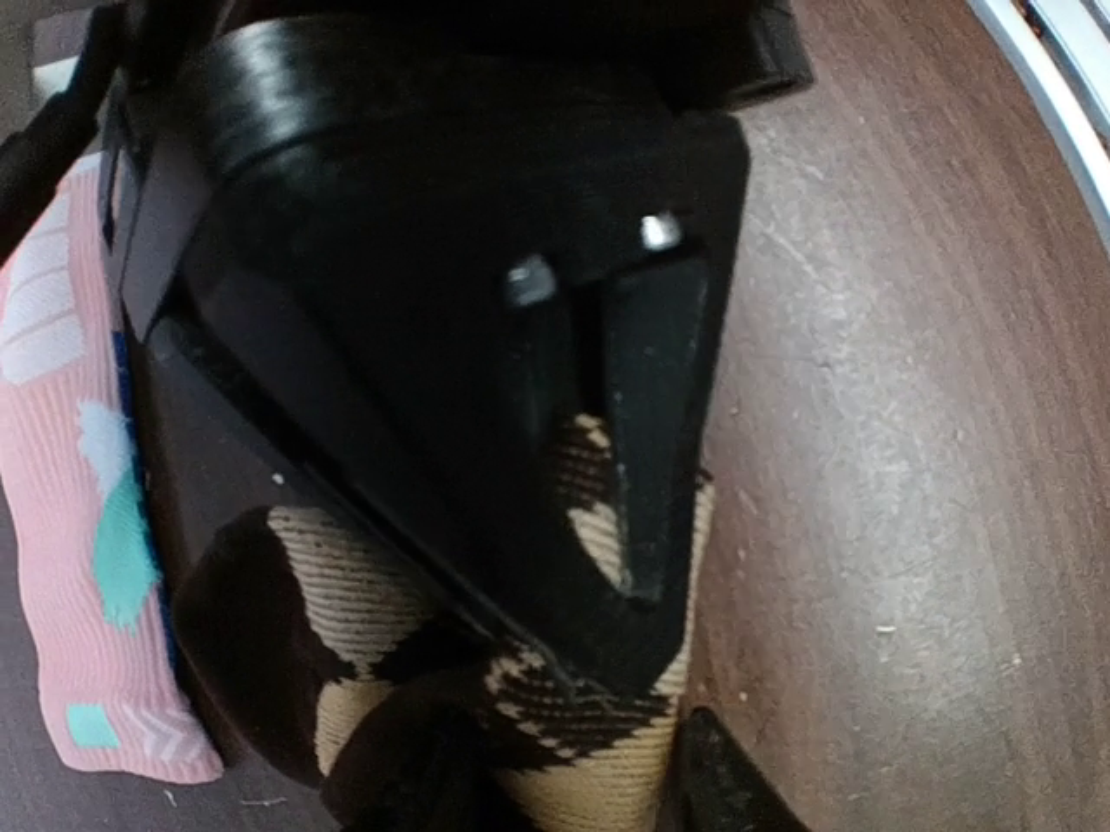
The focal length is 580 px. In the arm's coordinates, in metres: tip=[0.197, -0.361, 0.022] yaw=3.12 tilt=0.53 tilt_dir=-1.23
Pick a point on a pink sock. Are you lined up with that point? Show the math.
Pink sock: at (117, 715)
Spot straight below the gripper: (577, 736)
Gap right in the picture ≈ -0.130 m
Gap up in the picture ≈ -0.024 m (as if seen from straight overhead; perspective puts the point's pixel above the landing spot)
Picture right, in the arm's axes = (cos(yaw), sin(yaw)) = (cos(3.12), sin(3.12)) = (-1.000, 0.022)
Picture up, in the arm's axes = (-sin(yaw), cos(yaw)) = (-0.022, -1.000)
Move = gap right × picture right + gap up × picture up = -0.130 × (-1.000, 0.022) + (-0.024) × (-0.022, -1.000) = (0.131, 0.021) m
Target = tip + move = (0.197, -0.361) + (0.131, 0.021) = (0.328, -0.340) m
Length of the move = √(0.131² + 0.021²) = 0.133 m
Lined up (within 0.02 m)? 0.133 ≥ 0.02, so no
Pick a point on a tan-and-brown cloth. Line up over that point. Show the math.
Tan-and-brown cloth: at (309, 637)
Spot straight below the gripper: (577, 736)
Gap right in the picture ≈ -0.050 m
Gap up in the picture ≈ 0.015 m
Picture right, in the arm's axes = (cos(yaw), sin(yaw)) = (cos(3.12), sin(3.12)) = (-1.000, 0.022)
Picture up, in the arm's axes = (-sin(yaw), cos(yaw)) = (-0.022, -1.000)
Move = gap right × picture right + gap up × picture up = -0.050 × (-1.000, 0.022) + 0.015 × (-0.022, -1.000) = (0.050, -0.016) m
Target = tip + move = (0.197, -0.361) + (0.050, -0.016) = (0.247, -0.377) m
Length of the move = √(0.050² + (-0.016)²) = 0.052 m
Lined up already (within 0.02 m)? 0.052 ≥ 0.02, so no
